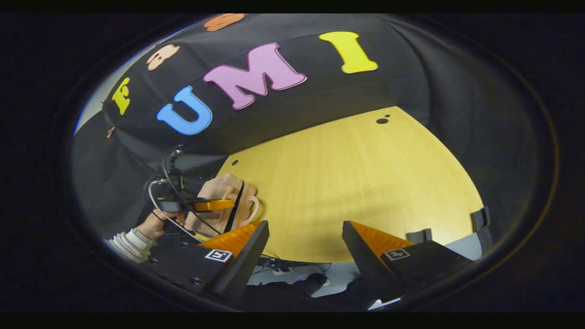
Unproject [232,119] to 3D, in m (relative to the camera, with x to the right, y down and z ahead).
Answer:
(-0.337, -0.287, 0.738)

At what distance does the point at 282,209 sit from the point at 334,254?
240 millimetres

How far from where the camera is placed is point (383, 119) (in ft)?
1.82

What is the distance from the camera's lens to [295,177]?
21.50 inches

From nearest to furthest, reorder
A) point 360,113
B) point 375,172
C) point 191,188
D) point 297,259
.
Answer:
point 297,259, point 375,172, point 360,113, point 191,188

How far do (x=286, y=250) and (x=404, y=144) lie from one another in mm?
548

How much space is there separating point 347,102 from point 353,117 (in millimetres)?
98

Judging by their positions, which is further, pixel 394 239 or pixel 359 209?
pixel 359 209

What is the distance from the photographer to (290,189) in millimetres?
512

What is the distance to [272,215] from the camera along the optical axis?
18.07 inches

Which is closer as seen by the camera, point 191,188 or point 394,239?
point 394,239

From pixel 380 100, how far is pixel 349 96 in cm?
17.7

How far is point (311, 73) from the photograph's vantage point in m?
0.52

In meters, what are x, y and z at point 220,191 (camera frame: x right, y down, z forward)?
(-0.261, 0.103, 0.478)

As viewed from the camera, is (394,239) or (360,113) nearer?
(394,239)

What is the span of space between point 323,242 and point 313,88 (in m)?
0.68

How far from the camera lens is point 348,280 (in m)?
0.60

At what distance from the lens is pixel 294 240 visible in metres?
0.35

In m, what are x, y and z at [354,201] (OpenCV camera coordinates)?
(0.167, 0.110, 0.361)

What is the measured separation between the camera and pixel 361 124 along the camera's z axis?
600 millimetres

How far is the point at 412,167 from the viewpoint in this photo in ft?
1.08

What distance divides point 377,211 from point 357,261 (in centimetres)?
26.7

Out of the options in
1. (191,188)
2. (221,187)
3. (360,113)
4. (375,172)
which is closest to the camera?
(375,172)
